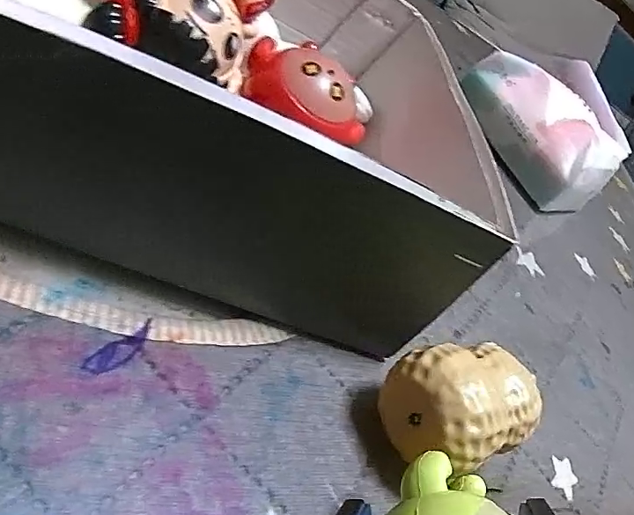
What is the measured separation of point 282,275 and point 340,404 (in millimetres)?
48

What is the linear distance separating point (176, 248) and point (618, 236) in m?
0.457

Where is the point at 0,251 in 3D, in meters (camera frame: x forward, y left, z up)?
(0.171, 0.090, 0.005)

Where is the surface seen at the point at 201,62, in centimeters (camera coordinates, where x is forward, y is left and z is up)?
(21.0, 4.0, 6.5)

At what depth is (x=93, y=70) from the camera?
0.459 ft

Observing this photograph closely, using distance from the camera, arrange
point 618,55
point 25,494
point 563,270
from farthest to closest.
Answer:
point 618,55, point 563,270, point 25,494

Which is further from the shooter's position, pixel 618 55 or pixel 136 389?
pixel 618 55

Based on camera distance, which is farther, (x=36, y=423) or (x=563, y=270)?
(x=563, y=270)

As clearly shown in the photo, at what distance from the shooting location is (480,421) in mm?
193

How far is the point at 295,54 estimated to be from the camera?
0.789 ft

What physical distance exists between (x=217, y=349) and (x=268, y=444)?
0.107 ft

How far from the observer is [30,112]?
0.146 metres

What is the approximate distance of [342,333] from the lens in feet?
0.724

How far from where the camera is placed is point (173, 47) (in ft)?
0.667

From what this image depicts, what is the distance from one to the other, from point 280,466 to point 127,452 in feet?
0.154

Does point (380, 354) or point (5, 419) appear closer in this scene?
point (5, 419)

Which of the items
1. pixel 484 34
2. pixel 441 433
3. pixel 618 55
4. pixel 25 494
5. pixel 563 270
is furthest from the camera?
pixel 618 55

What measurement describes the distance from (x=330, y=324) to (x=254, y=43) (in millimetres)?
123

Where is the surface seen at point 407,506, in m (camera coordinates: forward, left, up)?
(0.145, -0.020, -0.059)

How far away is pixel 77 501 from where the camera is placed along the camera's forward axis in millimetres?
140

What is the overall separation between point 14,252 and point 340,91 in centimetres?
13.0

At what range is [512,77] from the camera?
43.8 cm

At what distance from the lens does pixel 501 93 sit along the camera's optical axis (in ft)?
1.431
